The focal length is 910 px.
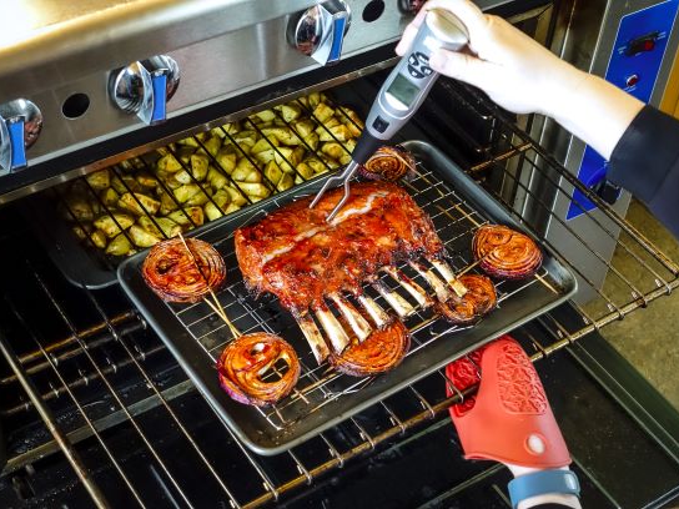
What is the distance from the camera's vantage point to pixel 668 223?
1273 millimetres

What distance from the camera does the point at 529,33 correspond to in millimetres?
1837

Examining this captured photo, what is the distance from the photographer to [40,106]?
3.97ft

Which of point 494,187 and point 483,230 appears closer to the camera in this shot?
point 483,230

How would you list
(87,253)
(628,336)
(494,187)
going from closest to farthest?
(87,253) → (494,187) → (628,336)

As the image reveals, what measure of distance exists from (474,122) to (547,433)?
79 cm

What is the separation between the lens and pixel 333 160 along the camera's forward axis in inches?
79.1

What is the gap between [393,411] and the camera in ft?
5.59

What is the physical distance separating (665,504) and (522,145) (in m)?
0.73

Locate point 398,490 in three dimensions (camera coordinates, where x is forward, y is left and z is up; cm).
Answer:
(161, -10, -42)

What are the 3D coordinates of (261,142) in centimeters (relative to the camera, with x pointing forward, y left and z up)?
(200, 17, 25)

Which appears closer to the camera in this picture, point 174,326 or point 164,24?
point 164,24

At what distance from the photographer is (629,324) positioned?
290cm

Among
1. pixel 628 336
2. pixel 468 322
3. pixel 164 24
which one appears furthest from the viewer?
pixel 628 336

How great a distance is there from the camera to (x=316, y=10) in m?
1.33

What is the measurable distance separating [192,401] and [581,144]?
1071 mm

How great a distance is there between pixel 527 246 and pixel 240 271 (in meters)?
0.50

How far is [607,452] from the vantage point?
5.42ft

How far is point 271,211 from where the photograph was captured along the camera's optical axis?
1692mm

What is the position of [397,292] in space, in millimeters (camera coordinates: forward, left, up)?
(1599, -102, -67)

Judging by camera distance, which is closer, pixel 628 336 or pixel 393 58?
pixel 393 58

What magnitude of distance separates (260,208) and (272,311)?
0.24 m

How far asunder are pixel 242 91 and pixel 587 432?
0.88 metres
